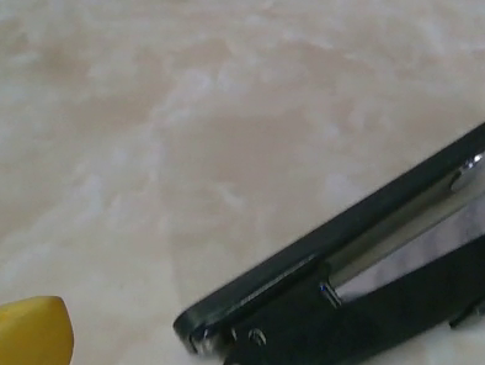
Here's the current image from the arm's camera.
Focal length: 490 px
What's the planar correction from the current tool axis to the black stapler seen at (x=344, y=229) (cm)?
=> Right 1.2 centimeters and down 3.1 centimeters
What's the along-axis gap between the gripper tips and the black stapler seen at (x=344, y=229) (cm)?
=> Around 7.1 centimeters
